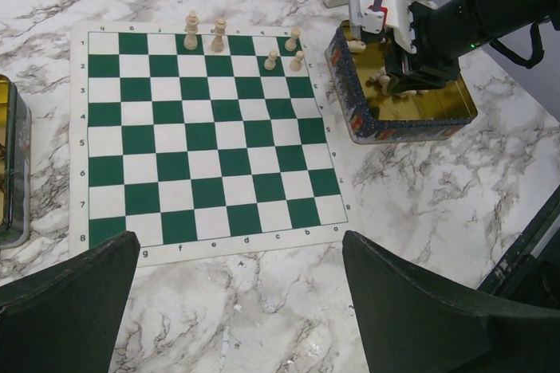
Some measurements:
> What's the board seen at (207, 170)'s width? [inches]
Looks like 13.2 inches.
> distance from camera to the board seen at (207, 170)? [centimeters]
The camera is 41.3 centimeters from the board seen at (207, 170).
